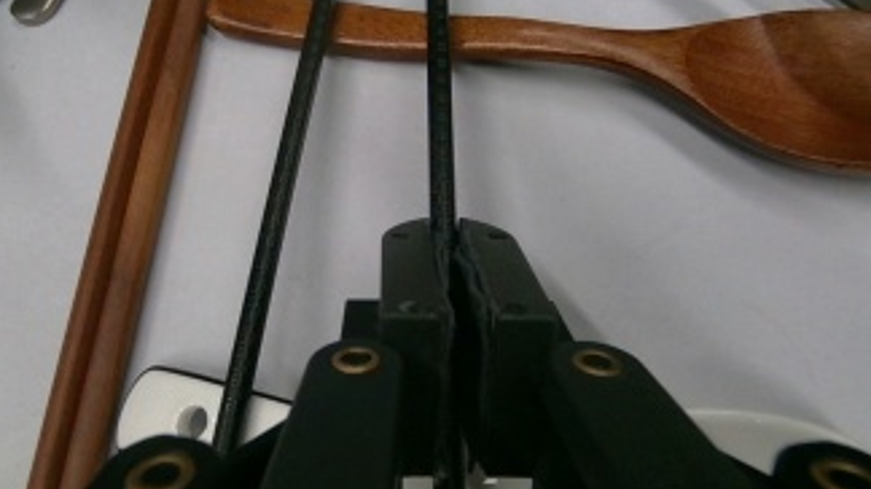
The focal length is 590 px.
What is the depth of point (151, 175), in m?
0.133
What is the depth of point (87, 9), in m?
0.170
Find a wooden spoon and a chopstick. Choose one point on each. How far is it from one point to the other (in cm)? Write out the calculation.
Wooden spoon: pixel (826, 81), depth ~ 12.5 cm
Chopstick: pixel (73, 444), depth ~ 10.7 cm
Gap across the image ~ 16.9 cm
Depth gap = 12.5 - 10.7 = 1.8 cm
Total distance = sqrt(gap across the image**2 + depth gap**2) = sqrt(16.9**2 + 1.8**2) = 17.0 cm
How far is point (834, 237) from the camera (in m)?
0.115
